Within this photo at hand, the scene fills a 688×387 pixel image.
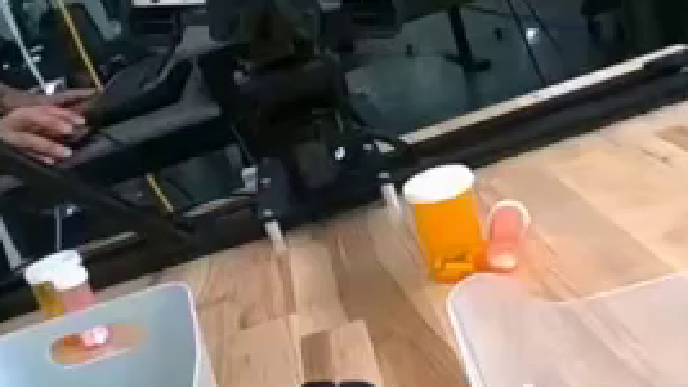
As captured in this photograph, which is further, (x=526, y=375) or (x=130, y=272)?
(x=130, y=272)

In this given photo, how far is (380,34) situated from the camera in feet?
1.976

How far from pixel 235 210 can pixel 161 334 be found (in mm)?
329

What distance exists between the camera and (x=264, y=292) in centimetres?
63.3

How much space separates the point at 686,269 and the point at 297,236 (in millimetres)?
337

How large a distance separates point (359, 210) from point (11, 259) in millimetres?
379

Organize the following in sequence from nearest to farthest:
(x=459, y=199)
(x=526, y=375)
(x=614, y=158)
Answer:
(x=526, y=375) → (x=459, y=199) → (x=614, y=158)

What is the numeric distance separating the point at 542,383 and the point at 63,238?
23.57 inches

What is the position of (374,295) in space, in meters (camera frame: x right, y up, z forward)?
(0.020, -0.070, 0.572)

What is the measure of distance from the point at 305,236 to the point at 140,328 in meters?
0.271

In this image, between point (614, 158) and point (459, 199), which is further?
point (614, 158)

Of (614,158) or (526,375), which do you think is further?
(614,158)

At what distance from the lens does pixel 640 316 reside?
1.492 feet

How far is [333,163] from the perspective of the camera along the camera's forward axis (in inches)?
29.41

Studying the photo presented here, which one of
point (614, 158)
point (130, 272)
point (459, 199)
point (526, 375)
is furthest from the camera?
point (130, 272)

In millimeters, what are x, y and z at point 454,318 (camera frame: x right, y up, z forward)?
(64, -74, 495)

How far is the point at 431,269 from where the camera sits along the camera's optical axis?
1.867ft

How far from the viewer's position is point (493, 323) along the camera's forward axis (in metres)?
0.492

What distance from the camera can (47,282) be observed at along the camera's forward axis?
0.616 m

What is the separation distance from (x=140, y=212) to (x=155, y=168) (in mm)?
376

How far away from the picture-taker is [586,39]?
358.6 cm

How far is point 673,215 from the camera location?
0.557 meters

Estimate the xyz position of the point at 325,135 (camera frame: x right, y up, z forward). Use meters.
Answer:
(-0.018, 0.050, 0.747)
